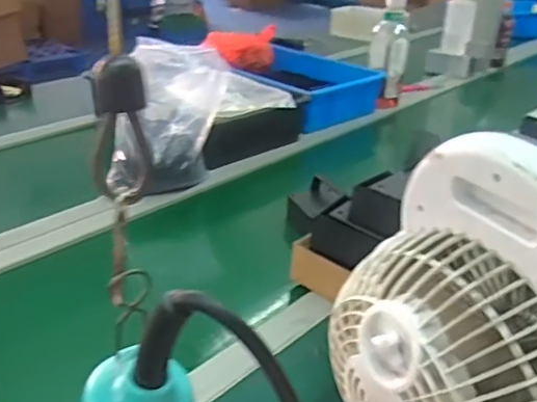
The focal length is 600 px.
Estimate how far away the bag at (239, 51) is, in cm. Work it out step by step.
Endpoints: (202, 43), (275, 34)
Actual size ≈ 17.6 cm
Size in the image = sqrt((275 - 202)^2 + (43 - 34)^2) = 74 px
Depth = focal length * actual size / size in the image = 600 * 17.6 / 74 = 142.7 cm
